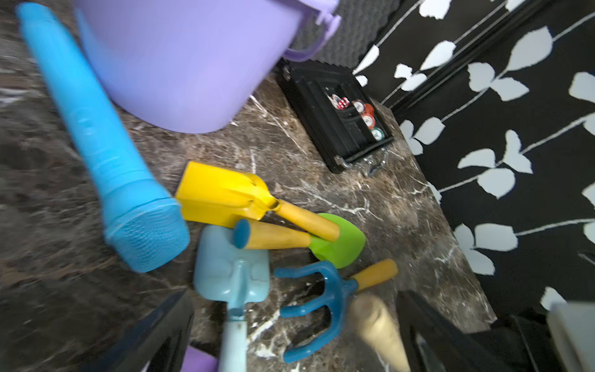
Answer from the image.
is the surface at [330, 158] more distant from the lens than the teal spade near [232, 274]
Reply YES or NO. YES
In this picture, how far from the camera is the surface at [105, 196]? About 0.143 m
the depth at the surface at [160, 110]? About 0.196 m
